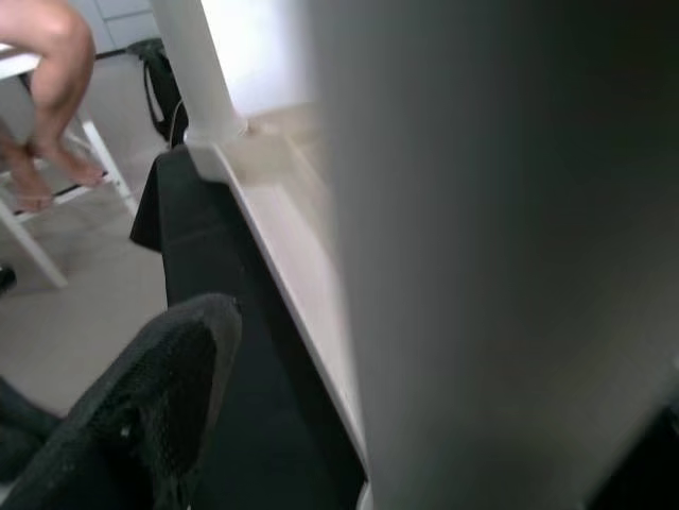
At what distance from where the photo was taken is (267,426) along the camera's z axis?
0.678 feet

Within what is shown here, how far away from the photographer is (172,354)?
71 millimetres

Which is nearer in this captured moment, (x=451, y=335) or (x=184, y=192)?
(x=451, y=335)

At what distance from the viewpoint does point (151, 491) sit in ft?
0.209

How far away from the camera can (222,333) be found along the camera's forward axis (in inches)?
3.38

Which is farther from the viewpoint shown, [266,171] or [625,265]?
[266,171]

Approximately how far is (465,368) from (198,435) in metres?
0.049

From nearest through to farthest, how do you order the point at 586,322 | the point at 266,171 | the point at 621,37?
the point at 621,37 → the point at 586,322 → the point at 266,171

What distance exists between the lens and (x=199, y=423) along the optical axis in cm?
7.6

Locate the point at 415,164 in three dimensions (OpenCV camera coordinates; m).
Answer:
(0.011, -0.013, 0.064)

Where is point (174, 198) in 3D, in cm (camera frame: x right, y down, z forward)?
(-14.3, -4.8, 37.3)

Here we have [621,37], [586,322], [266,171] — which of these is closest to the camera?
[621,37]

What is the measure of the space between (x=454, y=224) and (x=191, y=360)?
1.95 inches

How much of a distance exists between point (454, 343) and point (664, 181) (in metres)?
0.040

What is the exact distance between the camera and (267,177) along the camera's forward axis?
35.4 centimetres

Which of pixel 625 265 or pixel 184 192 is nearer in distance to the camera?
pixel 625 265

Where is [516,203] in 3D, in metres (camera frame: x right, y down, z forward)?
(0.023, -0.006, 0.055)

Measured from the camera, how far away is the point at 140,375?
0.215 feet

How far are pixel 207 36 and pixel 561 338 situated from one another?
0.361 meters

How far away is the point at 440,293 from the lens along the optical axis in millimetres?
71

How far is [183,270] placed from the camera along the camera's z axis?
0.994 ft
